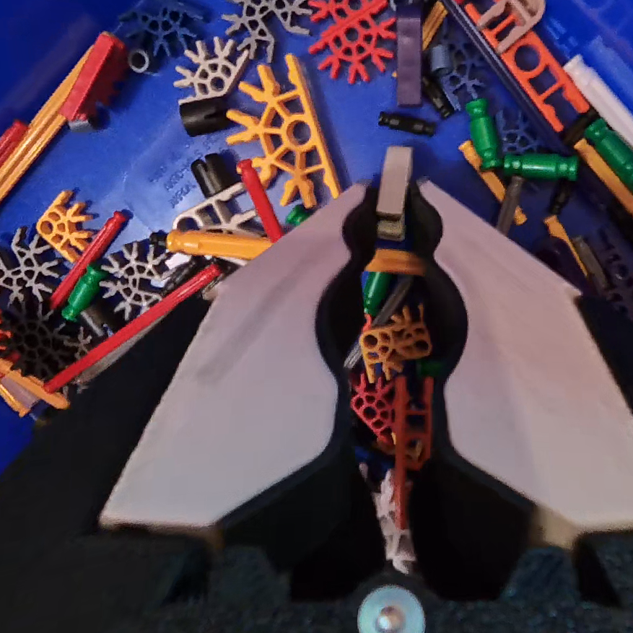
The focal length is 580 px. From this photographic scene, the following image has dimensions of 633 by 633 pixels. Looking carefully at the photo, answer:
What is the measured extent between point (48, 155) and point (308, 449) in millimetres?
134

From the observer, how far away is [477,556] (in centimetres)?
7.6

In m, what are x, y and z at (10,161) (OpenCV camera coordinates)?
(-0.079, -0.043, 0.164)

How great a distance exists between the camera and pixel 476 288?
3.73 inches

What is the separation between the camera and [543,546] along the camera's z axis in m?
0.06

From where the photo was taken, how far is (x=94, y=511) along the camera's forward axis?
7.1cm

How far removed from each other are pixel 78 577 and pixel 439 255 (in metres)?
0.07

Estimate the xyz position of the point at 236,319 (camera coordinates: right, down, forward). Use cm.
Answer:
(-1.1, 0.0, 9.4)

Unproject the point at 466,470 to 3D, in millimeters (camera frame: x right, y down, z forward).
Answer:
(18, 18, 69)

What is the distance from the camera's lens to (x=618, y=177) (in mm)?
130

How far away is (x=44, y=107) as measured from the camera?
0.16 meters

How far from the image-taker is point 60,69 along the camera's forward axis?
15.4 centimetres

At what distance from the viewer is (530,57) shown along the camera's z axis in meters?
0.13

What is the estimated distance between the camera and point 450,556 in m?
0.16
